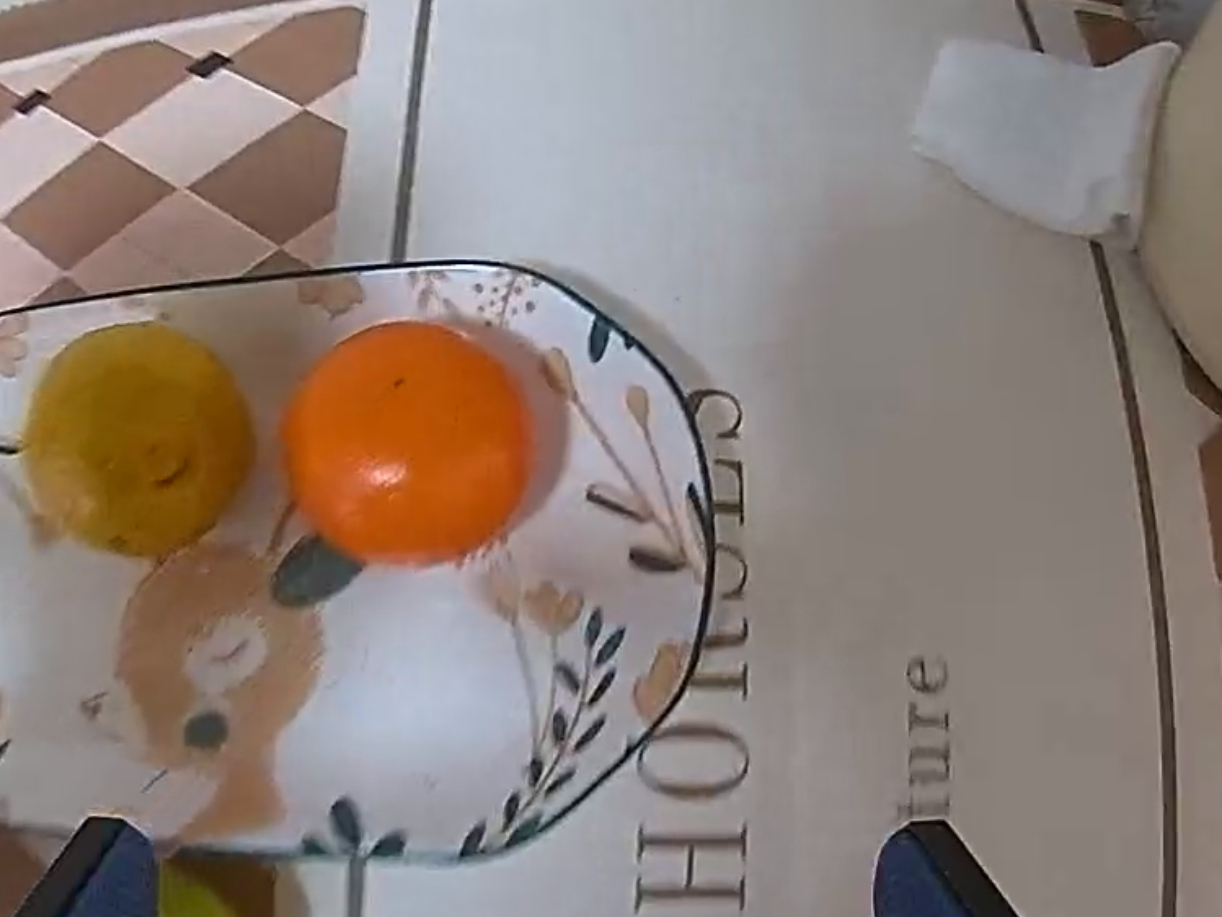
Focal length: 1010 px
Between the orange seen at (405, 431) and the lemon seen at (142, 439), the distance is 7 centimeters.
The true width of the orange seen at (405, 431) is 6 centimeters.
The distance between the lens and the orange seen at (405, 431) is 23 centimeters.
